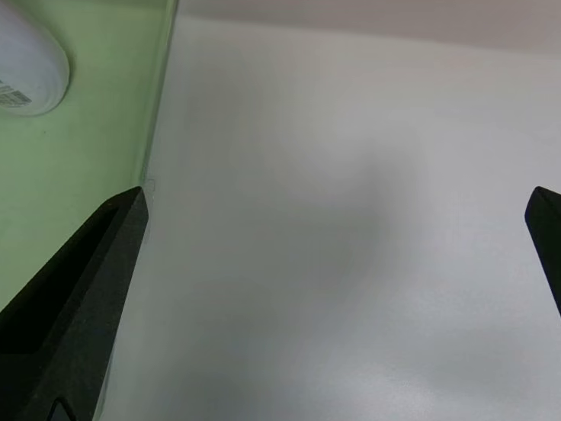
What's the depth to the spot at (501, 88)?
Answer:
Roughly 23.6 cm.
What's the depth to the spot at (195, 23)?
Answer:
Roughly 25.1 cm.
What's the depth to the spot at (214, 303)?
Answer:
Roughly 22.5 cm.
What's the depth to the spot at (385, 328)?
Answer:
Roughly 21.8 cm.
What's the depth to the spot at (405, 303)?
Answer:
Roughly 22.0 cm.
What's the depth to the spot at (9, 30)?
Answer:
Roughly 19.7 cm.
